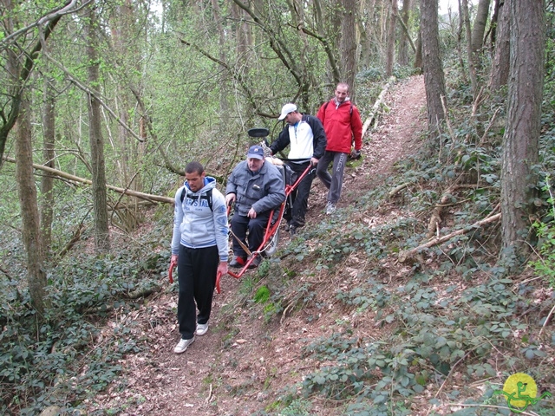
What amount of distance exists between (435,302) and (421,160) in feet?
13.3

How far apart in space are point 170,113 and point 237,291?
4466 mm

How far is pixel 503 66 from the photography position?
7551 millimetres

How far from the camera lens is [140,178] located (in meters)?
11.5

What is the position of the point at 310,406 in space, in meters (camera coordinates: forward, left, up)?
(3.57, -0.26, -1.60)

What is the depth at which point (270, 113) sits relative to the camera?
30.8 feet

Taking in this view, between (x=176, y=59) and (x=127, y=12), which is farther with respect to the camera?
(x=127, y=12)

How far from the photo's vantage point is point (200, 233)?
5.18m

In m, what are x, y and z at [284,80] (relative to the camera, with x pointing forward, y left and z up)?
(9.34, -0.14, 2.69)

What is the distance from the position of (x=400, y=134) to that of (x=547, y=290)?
25.5ft

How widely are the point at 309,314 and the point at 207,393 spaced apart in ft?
4.60

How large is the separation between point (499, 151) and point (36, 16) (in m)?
6.27

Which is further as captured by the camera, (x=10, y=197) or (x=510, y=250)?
(x=10, y=197)

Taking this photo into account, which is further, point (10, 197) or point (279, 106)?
point (10, 197)

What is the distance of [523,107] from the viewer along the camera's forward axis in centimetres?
415

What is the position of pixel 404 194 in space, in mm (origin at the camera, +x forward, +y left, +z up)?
(6809, -1945, 206)

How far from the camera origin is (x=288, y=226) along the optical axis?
7.64 metres

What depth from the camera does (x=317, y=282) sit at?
552cm

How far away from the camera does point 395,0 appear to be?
62.8 feet

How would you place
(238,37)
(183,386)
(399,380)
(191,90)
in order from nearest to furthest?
(399,380)
(183,386)
(191,90)
(238,37)

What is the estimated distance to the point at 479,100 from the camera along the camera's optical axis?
7.80m

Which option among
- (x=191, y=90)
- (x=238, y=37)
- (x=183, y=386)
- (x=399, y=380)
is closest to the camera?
(x=399, y=380)

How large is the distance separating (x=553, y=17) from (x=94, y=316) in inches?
371
